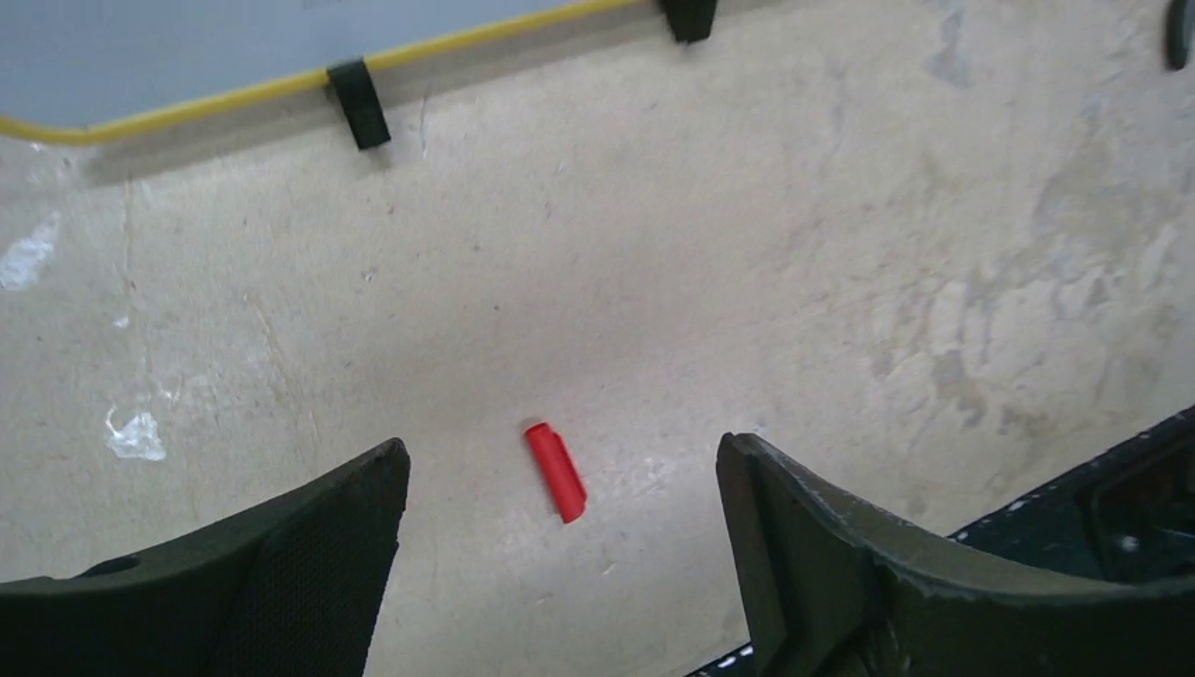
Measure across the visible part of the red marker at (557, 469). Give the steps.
Physical size ≈ 4.3 cm
Edges: (537, 423), (578, 516)
Size in the image = sqrt((578 - 537)^2 + (516 - 423)^2) = 102 px
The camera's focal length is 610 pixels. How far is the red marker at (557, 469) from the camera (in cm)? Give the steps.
Depth = focal length * physical size / size in the image = 610 * 4.3 / 102 = 25.7 cm
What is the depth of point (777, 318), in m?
0.295
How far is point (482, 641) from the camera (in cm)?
25.1
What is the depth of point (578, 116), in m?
0.263
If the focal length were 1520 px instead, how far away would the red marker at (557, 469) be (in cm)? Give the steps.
Depth = focal length * physical size / size in the image = 1520 * 4.3 / 102 = 64.1 cm
